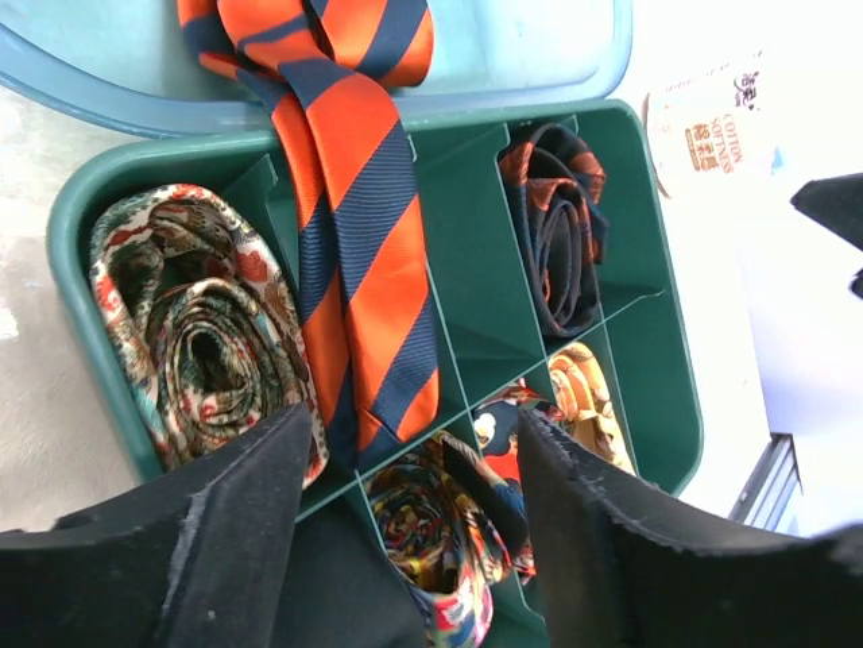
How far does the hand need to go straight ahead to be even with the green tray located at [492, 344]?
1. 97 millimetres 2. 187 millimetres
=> 1
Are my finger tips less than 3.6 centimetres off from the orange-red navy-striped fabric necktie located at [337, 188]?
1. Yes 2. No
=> 2
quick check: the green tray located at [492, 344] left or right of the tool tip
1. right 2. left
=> 1
